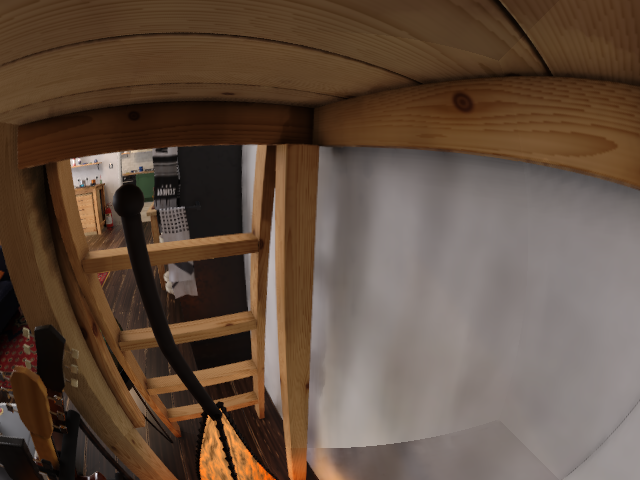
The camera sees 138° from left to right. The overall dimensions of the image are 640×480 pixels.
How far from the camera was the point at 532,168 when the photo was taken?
0.604 ft

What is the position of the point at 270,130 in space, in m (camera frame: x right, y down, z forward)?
(-0.084, -0.187, 0.421)

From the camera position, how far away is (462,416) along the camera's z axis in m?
0.265

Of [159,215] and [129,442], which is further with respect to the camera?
[159,215]

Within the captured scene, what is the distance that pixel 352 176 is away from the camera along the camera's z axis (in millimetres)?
437

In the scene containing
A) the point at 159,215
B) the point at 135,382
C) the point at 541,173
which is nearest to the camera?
the point at 541,173

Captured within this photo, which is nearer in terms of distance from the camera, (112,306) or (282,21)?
(282,21)

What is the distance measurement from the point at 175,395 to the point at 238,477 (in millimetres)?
1218

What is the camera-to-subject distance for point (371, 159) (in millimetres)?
389

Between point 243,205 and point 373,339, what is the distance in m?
0.928

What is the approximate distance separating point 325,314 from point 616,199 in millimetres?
555

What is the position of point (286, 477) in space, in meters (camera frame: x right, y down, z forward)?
(-0.144, 1.019, 0.810)

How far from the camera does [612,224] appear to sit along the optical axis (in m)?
0.120

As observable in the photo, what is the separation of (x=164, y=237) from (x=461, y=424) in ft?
3.635

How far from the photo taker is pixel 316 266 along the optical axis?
0.592m

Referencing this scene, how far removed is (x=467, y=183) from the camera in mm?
253

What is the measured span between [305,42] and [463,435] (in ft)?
1.580

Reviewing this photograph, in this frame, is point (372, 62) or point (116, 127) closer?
point (372, 62)

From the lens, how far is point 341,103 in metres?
0.369

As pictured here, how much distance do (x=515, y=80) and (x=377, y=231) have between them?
0.286m

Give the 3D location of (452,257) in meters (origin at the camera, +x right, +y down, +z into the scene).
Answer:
(0.154, 0.020, 0.283)

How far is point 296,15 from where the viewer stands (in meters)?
0.122

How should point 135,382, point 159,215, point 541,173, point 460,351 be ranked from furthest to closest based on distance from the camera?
point 159,215
point 135,382
point 460,351
point 541,173
